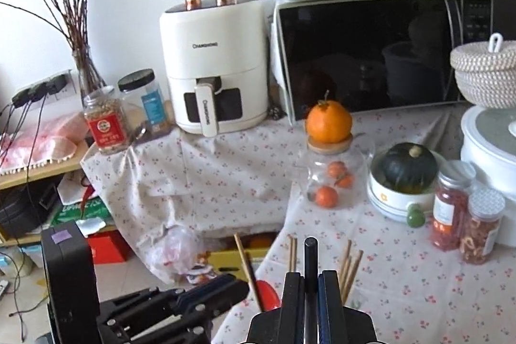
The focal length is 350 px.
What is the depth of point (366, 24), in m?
0.625
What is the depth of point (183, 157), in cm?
78.1
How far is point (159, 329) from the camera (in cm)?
20.0
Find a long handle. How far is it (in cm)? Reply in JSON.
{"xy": [204, 89], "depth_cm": 66.6}
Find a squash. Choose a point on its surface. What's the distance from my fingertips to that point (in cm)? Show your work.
Where the fingertips would meet: pixel (313, 282), depth ≈ 12.9 cm
Squash: pixel (408, 167), depth ≈ 60.6 cm
Forward = object depth − fingertip depth = 60.6 − 12.9 = 47.7 cm
Right of the fingertips ≈ 17.3 cm
Down from the fingertips ≈ -6.9 cm
Distance = √(forward² + right² + down²) = √(47.7² + 17.3² + (-6.9)²) = 51.2 cm
